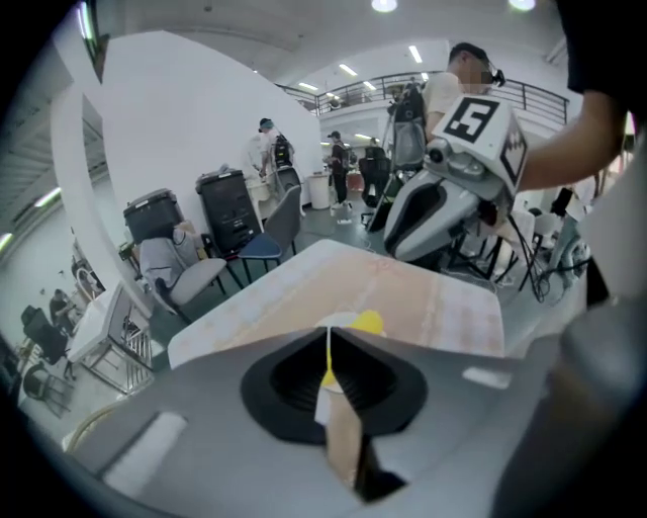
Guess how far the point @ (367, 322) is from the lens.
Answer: 0.26 metres
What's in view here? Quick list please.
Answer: A table with a checked cloth, a yellow object at the gripper jaws, another handheld gripper with a marker cube, several chairs, black cases and a few people.
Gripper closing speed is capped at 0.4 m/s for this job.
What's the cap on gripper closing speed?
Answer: 0.4 m/s
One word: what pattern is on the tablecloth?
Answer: Checked
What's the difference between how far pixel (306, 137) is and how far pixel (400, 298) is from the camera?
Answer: 2.60 metres
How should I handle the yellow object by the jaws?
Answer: Close the jaws on it slowly with light force, and keep clear of the other gripper working over the same table.
